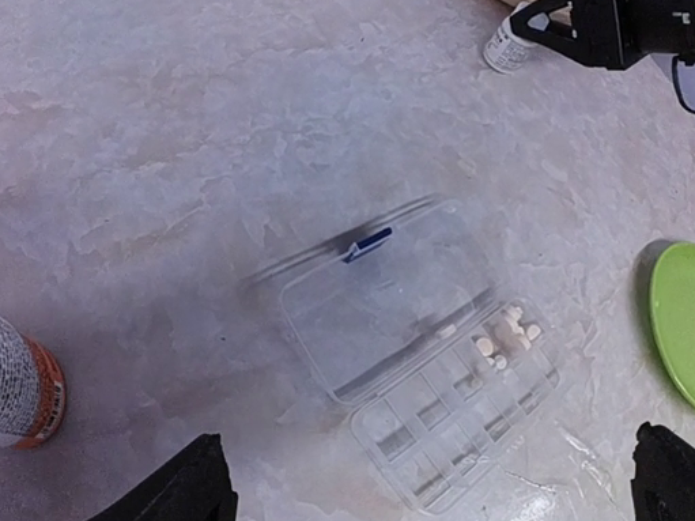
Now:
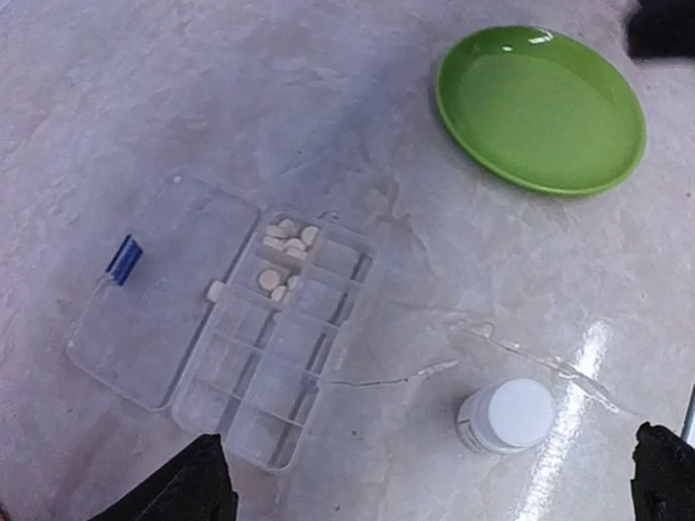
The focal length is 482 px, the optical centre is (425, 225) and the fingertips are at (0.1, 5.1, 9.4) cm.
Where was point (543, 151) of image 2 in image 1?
[691, 364]
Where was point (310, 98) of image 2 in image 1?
[561, 213]
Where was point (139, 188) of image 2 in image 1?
[397, 185]
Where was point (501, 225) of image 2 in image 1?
[644, 403]
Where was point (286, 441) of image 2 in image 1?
[429, 487]
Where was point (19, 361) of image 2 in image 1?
[187, 251]
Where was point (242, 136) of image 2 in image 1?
[502, 208]
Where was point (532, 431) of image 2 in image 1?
out of view
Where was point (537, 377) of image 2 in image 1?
out of view
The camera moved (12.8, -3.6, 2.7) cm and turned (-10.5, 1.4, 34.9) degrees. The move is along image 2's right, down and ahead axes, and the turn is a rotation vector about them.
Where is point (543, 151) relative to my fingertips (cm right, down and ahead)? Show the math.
Same point in image 1: (691, 364)
Lens distortion: too large to triangulate
Depth by eye ≈ 30.3 cm
Right of the camera ≈ 7.6 cm
Down from the camera ≈ -4.8 cm
Offset = (right, down, depth) - fingertips = (7.6, -4.8, 30.3) - (0.1, 5.1, 9.4) = (7.5, -9.9, 20.9) cm
Between the fingers? no
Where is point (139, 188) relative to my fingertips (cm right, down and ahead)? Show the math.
Same point in image 1: (397, 185)
Lens distortion: too large to triangulate
Depth by eye ≈ 26.5 cm
Right of the camera ≈ -18.0 cm
Down from the camera ≈ -2.3 cm
Offset = (right, down, depth) - fingertips = (-18.0, -2.3, 26.5) - (0.1, 5.1, 9.4) = (-18.1, -7.4, 17.1) cm
Between the fingers? no
